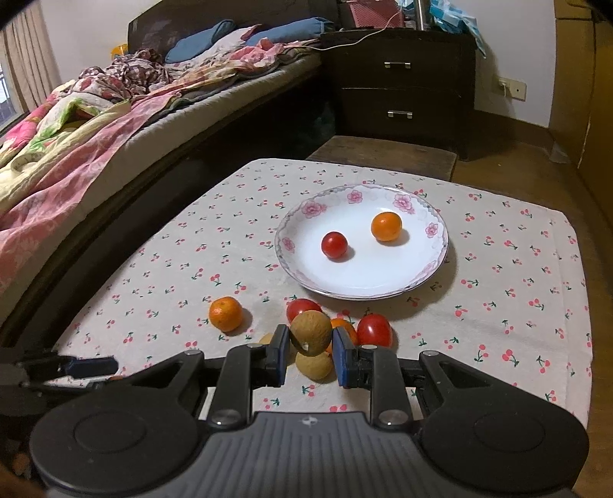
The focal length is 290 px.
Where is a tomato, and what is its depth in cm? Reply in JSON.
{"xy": [334, 245], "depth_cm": 30.3}
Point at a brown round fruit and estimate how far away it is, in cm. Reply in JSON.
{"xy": [310, 332], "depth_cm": 14.0}
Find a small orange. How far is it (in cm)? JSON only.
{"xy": [386, 226], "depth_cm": 30.5}
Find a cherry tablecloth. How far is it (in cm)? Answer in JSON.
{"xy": [517, 276], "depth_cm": 25.7}
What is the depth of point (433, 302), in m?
0.261
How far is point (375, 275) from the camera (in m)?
0.292
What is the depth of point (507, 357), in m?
0.202
